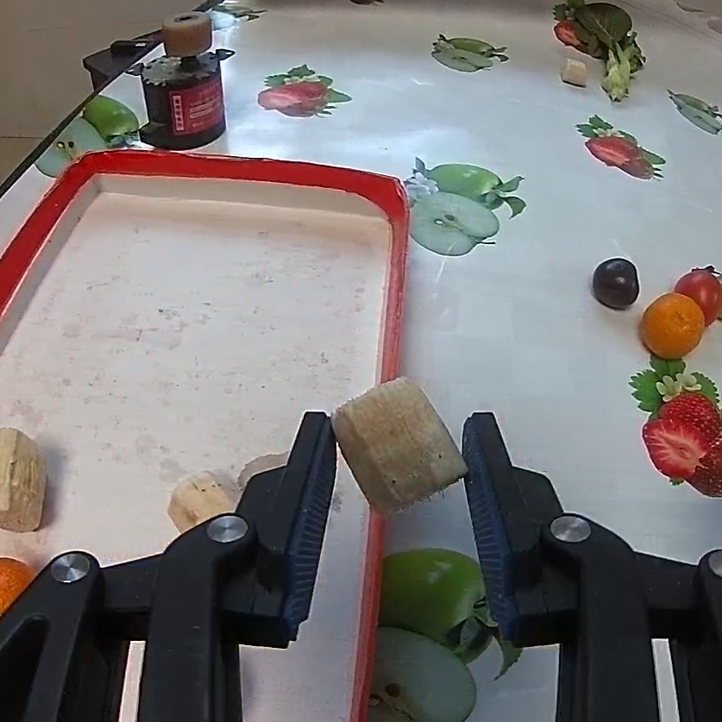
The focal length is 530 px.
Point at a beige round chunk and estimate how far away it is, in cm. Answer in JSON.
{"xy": [396, 442], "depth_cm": 11.1}
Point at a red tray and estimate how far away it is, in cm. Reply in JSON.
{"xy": [394, 279], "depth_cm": 25.2}
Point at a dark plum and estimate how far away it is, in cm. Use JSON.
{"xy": [616, 283], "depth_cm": 27.3}
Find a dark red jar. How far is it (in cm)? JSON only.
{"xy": [185, 97], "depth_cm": 31.7}
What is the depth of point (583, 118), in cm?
43.7
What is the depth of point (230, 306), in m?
0.254
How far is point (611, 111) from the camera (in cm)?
45.7
